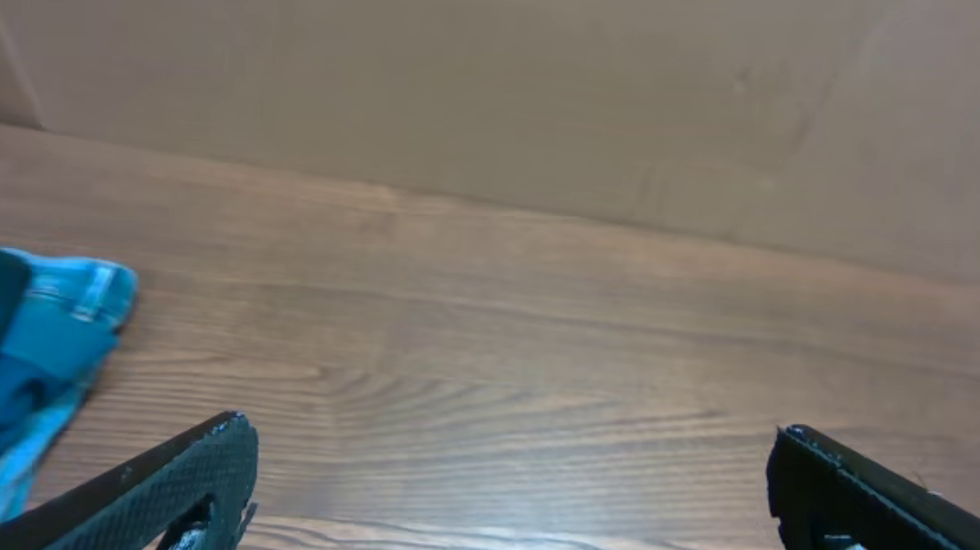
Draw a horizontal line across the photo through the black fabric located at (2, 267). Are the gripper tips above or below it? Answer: Below.
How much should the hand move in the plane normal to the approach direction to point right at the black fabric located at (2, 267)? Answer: 33.4 centimetres to the left, 9.2 centimetres down.
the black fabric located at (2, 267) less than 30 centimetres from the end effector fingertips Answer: No.
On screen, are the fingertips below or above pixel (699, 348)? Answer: Below.
